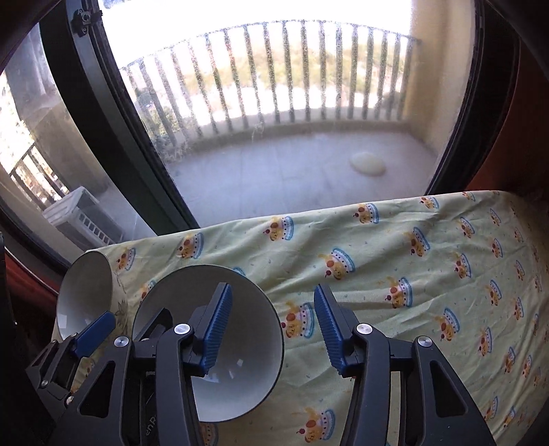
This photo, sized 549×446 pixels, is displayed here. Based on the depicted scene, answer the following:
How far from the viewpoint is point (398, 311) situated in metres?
0.189

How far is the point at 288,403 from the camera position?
0.153m

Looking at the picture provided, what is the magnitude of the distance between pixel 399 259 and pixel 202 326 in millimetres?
229

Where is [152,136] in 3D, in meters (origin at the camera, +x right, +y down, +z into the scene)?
(-0.237, -0.196, 0.335)

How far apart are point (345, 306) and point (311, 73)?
0.358 meters

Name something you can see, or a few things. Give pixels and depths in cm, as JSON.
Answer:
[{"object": "yellow cake-print tablecloth", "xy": [412, 274], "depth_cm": 20.7}, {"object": "large bowl", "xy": [245, 337], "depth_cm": 15.8}, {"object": "railing", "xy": [275, 75], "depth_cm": 28.1}]

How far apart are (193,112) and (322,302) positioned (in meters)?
0.376

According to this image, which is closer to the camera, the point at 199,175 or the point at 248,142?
the point at 248,142

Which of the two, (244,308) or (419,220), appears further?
(419,220)

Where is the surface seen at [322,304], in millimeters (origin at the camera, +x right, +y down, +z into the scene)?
(25, 35, 102)

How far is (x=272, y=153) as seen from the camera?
0.415 meters

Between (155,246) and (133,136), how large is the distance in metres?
0.221

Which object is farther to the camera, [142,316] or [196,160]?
[196,160]

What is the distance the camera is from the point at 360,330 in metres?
0.074

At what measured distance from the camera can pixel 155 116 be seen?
303mm

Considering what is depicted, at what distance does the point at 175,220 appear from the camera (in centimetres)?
46.5

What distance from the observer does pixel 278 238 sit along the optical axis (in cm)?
25.2

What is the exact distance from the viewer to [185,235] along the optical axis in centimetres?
27.0
